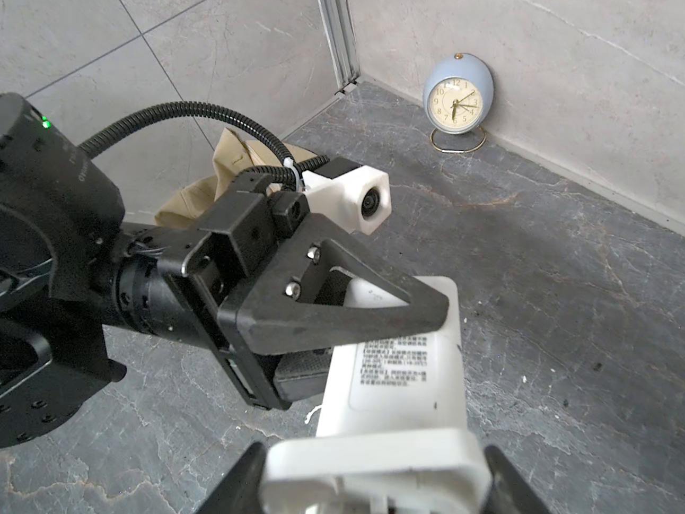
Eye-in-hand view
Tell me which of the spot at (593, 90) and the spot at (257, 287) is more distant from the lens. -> spot at (593, 90)
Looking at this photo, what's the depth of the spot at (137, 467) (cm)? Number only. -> 36.1
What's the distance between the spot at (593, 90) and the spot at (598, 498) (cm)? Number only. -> 36.4
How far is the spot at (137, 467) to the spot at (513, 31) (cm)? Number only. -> 58.3
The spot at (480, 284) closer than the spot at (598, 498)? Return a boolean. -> false
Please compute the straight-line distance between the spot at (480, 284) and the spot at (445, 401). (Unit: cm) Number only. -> 26.9
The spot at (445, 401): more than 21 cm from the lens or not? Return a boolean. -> false
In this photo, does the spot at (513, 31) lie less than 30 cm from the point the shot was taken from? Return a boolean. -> false
